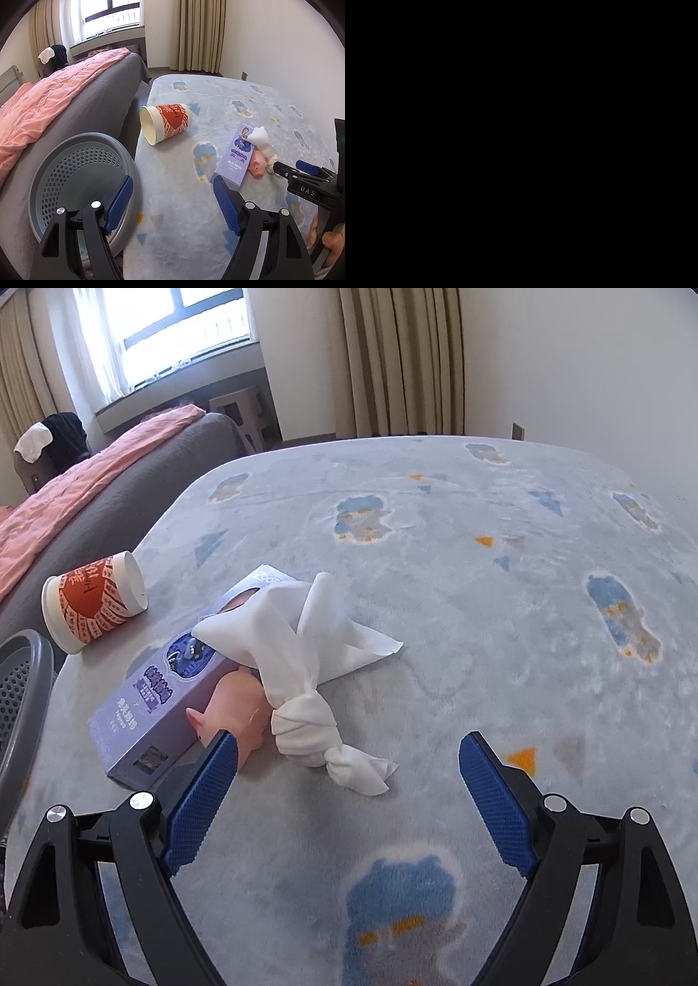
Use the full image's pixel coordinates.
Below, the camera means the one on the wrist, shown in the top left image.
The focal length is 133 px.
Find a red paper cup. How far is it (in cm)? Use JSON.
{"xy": [166, 124], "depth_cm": 21.2}
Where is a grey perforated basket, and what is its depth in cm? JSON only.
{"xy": [71, 151], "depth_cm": 24.9}
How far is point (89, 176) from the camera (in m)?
0.312
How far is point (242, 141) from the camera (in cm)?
21.2
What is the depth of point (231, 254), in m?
0.123
